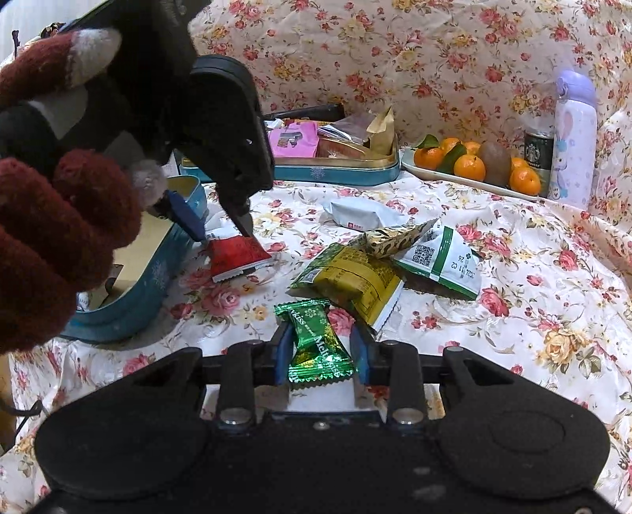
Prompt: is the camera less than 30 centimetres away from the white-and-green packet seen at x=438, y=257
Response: yes

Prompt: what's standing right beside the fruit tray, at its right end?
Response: a pale purple bottle

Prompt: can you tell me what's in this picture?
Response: a black gripper is at a shiny green wrapped packet on a flowery cloth, with more small packets, a gloved hand holding a black device, tins and some fruit around it.

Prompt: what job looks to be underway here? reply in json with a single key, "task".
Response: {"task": "picking up small wrapped packets from the cloth with grippers"}

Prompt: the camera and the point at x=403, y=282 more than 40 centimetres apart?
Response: no

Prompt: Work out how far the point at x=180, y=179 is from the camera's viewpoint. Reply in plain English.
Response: Estimated at 30 centimetres.

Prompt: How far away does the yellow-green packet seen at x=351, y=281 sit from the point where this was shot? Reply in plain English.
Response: About 17 centimetres.

